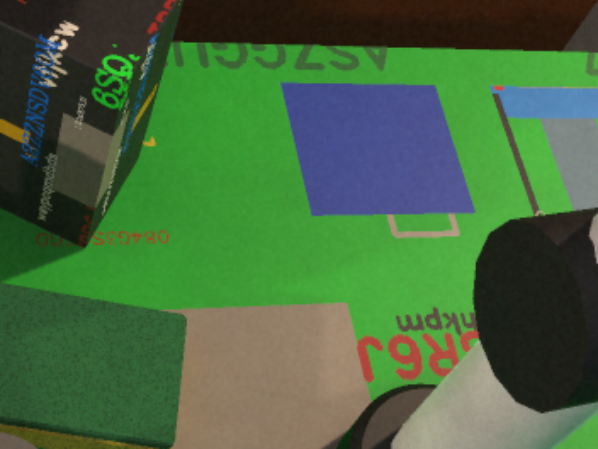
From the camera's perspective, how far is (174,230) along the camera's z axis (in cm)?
55.7

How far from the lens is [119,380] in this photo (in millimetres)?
480

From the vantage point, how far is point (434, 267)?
588 millimetres

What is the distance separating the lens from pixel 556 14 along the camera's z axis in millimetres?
925

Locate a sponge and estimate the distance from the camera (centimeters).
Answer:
[65,373], 47.5 centimeters

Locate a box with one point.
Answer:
(56, 77)
